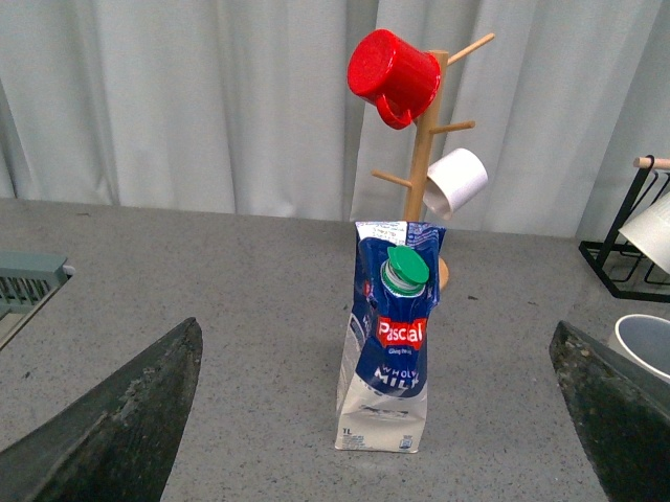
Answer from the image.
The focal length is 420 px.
**Question:** How wide do my fingers need to spread to hold the red cup in centimetres? Just the number.
**Answer:** 9.5

**Question:** If I'm looking through this camera, how far away is the milk in centimetres? Just the number.
**Answer:** 27.7

**Question:** Work out how far the red cup is from the camera's viewpoint. Answer in centimetres. Just the number.
**Answer:** 38.8

